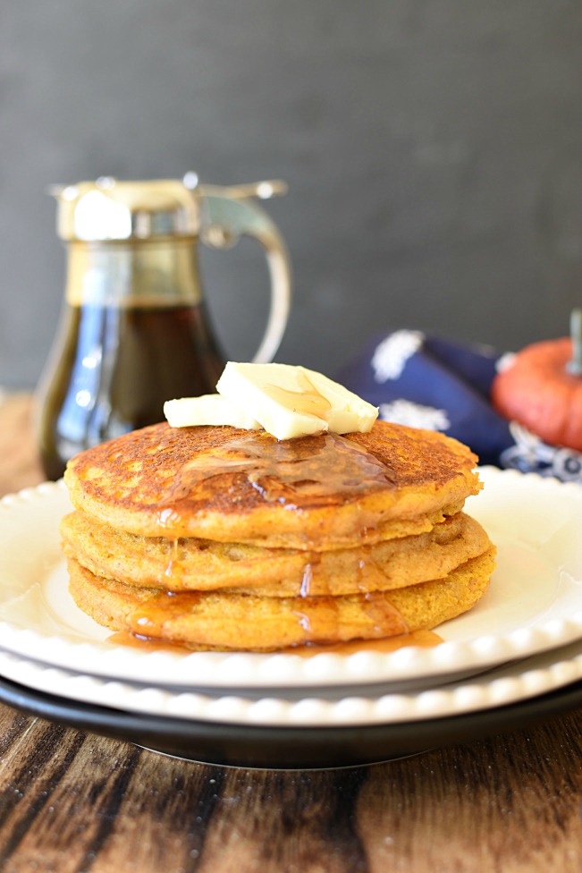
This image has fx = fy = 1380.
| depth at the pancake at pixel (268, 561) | 32 cm. |
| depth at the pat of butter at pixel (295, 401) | 36 cm. |
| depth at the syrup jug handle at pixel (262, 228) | 56 cm. |
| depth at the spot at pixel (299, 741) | 29 cm. |
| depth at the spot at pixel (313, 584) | 32 cm. |
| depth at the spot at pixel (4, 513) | 41 cm. |
